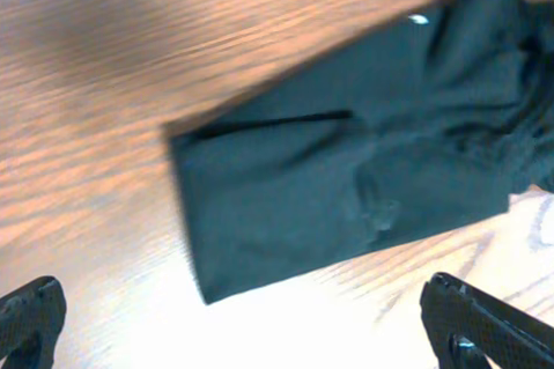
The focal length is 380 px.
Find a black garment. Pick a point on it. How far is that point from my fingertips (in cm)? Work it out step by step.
Where the fingertips would meet: at (240, 294), depth ≈ 9.5 cm
Black garment: at (382, 153), depth ≈ 34.3 cm
Forward = object depth - fingertip depth = 34.3 - 9.5 = 24.8 cm
Right of the fingertips ≈ 12.7 cm
Down from the fingertips ≈ -4.1 cm
Distance = √(forward² + right² + down²) = √(24.8² + 12.7² + (-4.1)²) = 28.2 cm
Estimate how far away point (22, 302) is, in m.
0.08
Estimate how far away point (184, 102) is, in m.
0.31
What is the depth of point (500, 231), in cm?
36.3
